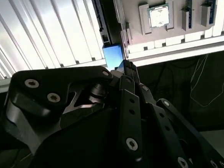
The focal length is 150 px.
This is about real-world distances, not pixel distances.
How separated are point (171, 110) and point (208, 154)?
0.119 feet

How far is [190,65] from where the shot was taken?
1238 mm

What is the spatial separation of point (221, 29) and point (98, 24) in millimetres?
250

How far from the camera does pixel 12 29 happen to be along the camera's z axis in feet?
1.054

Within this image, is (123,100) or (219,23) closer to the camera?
(123,100)

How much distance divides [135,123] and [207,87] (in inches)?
60.66

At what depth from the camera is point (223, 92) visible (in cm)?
137.9

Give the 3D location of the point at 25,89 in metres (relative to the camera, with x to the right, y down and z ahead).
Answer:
(-0.039, 0.003, 0.069)

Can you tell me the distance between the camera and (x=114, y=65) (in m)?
0.179

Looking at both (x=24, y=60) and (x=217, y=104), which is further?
(x=217, y=104)

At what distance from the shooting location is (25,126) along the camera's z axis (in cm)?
7.1

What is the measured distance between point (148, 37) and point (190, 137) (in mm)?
248

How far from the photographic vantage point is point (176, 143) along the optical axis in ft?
0.250

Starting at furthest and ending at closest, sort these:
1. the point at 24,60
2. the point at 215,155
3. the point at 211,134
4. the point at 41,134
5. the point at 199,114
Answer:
the point at 211,134 > the point at 199,114 > the point at 24,60 > the point at 215,155 > the point at 41,134

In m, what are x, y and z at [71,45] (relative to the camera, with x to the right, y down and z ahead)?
(-0.089, -0.084, 0.336)

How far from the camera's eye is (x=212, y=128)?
1.655 meters

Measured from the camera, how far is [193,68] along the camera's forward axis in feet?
4.127

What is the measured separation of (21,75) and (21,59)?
33.8cm

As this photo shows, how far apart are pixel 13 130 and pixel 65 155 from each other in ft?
0.145

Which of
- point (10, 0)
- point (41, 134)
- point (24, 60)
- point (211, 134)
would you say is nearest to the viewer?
point (41, 134)

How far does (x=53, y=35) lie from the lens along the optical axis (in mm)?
325

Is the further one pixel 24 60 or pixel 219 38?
pixel 24 60

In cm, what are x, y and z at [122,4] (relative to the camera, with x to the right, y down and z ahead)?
(1.9, -14.7, 27.6)
